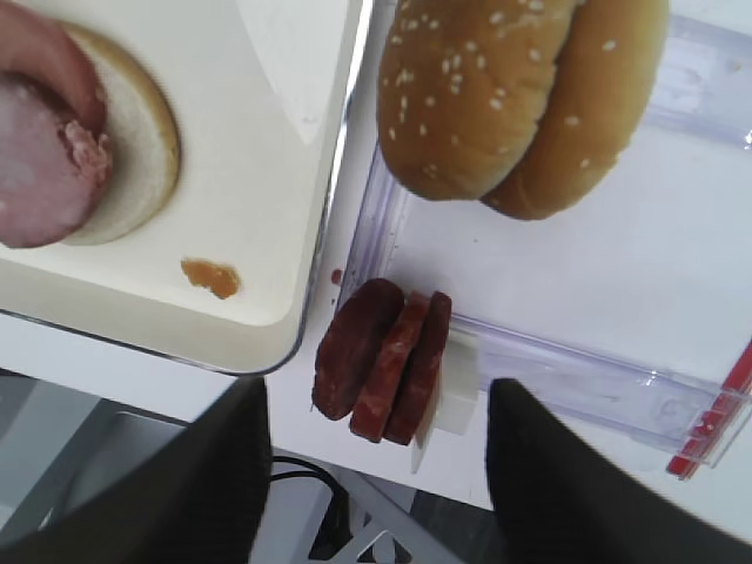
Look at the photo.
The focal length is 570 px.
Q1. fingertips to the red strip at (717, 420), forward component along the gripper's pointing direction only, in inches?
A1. Around 4.4 in to go.

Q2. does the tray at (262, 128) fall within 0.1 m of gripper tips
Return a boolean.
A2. False

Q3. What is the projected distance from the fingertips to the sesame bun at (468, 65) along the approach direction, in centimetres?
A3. 2.8 cm in the pointing direction.

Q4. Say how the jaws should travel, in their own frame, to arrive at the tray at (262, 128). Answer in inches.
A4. It's 1.7 in left, 1.6 in up and 5.0 in forward in the gripper's frame.

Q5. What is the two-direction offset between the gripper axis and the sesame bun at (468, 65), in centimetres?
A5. Shift 1.9 cm right and 6.9 cm up.

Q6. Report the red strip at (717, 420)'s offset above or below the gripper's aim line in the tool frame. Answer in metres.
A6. You'd move 0.083 m down.

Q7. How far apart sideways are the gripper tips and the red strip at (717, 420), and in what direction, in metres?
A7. 0.149 m right, more or less.

